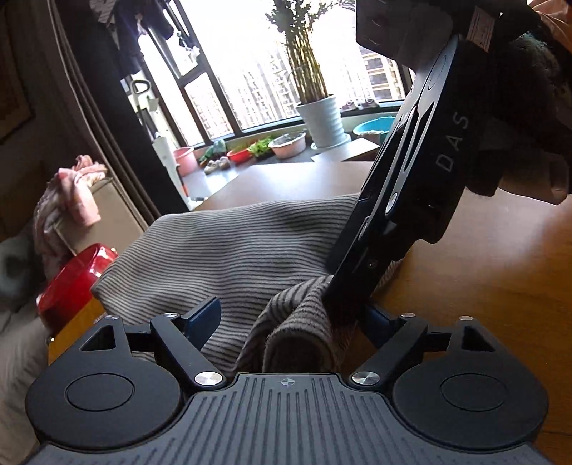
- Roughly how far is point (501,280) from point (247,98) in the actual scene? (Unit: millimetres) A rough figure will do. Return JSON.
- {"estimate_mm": 2967}
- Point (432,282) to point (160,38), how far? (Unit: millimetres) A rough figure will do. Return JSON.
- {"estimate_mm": 3769}
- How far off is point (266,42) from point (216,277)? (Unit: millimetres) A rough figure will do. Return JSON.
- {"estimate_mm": 2569}
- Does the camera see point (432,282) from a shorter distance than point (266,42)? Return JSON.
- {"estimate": true}
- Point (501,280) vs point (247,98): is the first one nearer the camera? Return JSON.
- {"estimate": true}
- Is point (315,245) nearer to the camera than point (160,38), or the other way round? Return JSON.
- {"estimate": "point (315,245)"}
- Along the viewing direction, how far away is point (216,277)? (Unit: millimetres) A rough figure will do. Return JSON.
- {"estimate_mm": 213}
